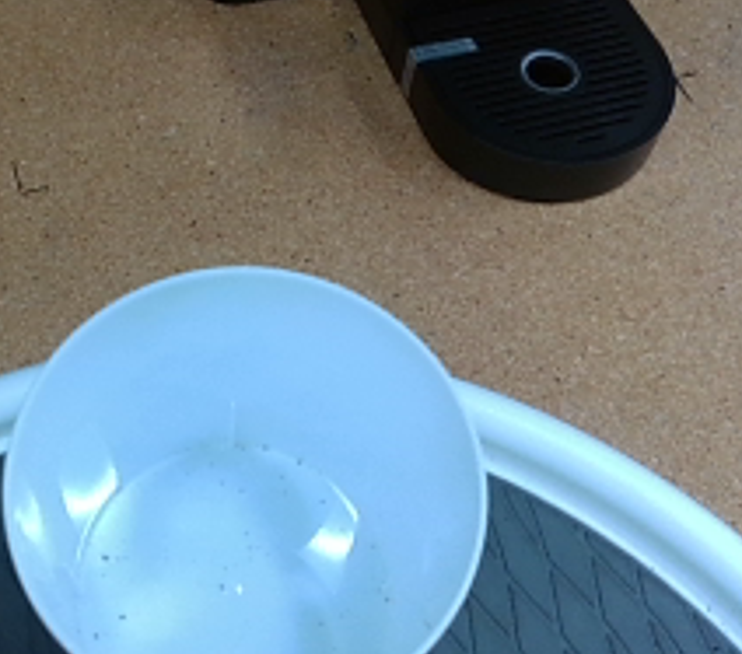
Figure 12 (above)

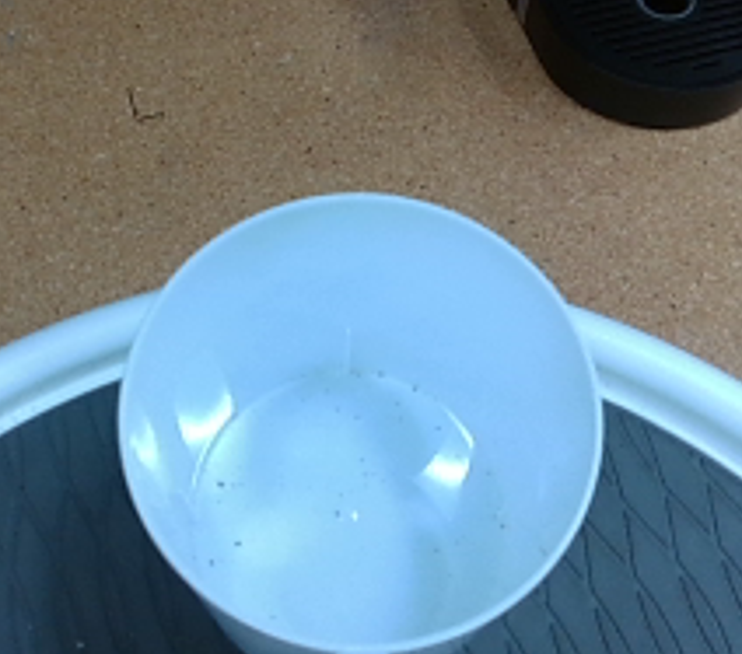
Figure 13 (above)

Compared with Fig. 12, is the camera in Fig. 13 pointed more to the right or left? Left.
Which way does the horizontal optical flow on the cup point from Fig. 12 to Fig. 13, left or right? Right.
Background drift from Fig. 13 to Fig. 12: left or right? Left.
